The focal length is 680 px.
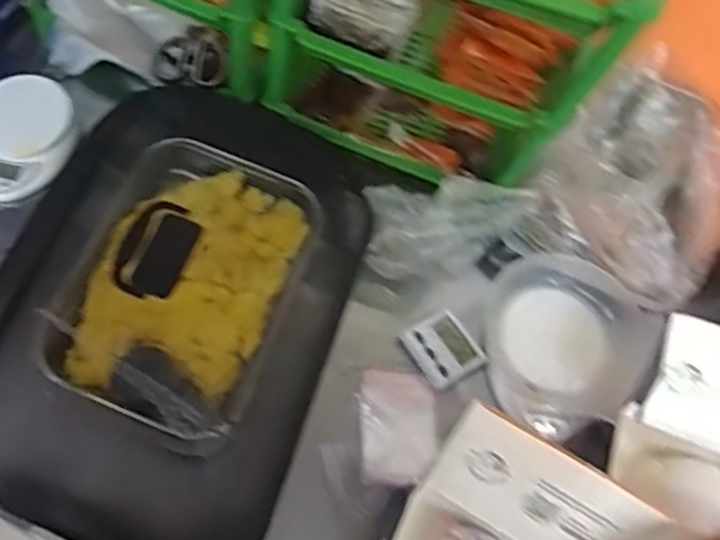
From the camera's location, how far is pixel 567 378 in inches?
29.08

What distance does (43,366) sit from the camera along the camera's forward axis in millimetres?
630

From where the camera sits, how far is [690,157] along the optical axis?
0.80m

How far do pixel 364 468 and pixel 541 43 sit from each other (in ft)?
1.44

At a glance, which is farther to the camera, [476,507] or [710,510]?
[710,510]

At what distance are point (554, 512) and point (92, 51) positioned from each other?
2.214ft

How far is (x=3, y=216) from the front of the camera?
2.393 feet

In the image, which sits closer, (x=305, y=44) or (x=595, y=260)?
(x=305, y=44)

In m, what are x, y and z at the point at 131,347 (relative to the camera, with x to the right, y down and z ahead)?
(-0.230, 0.077, 0.661)

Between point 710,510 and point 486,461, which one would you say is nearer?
point 486,461

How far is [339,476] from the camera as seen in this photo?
0.68 meters

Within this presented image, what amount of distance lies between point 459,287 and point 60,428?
0.48 m

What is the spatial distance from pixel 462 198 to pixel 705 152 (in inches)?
11.12

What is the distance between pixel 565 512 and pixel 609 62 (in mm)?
370

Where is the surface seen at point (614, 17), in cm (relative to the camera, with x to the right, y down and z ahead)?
(18.1, -18.4, 50.7)

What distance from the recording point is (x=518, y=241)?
759 millimetres

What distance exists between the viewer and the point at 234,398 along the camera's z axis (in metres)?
0.65

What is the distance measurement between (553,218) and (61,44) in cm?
56.3

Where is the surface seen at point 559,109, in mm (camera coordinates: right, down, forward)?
(170, -141, 611)

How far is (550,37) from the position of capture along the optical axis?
64.7 centimetres

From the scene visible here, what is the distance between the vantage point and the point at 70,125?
0.74 m
